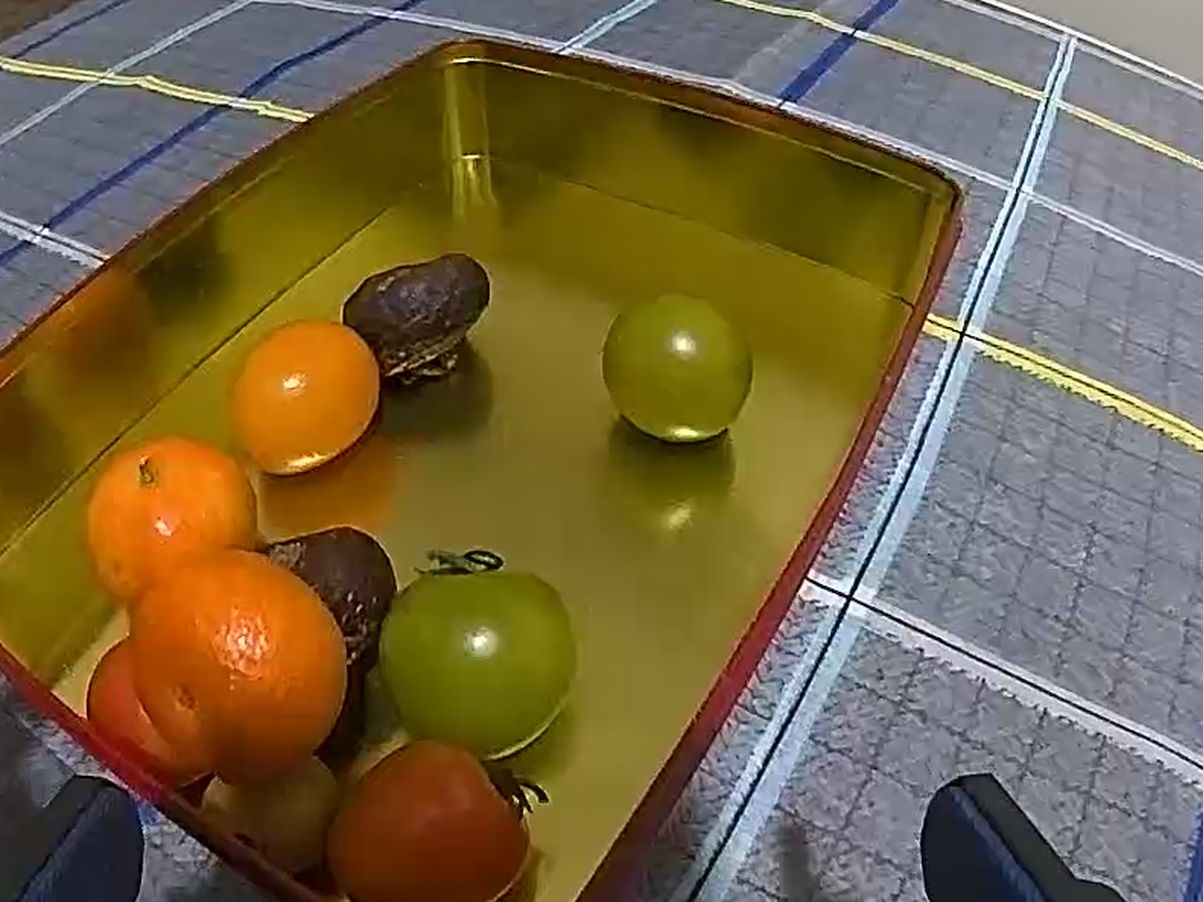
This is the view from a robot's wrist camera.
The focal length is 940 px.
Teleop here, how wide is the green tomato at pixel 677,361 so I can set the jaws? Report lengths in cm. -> Something like 3.5 centimetres.
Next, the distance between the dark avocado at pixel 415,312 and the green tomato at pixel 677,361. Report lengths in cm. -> I'd say 6.5 centimetres.
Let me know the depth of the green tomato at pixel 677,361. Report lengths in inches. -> Roughly 8.4 inches from the viewpoint.
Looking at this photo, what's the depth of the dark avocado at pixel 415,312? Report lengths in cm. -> 22.6 centimetres or so.
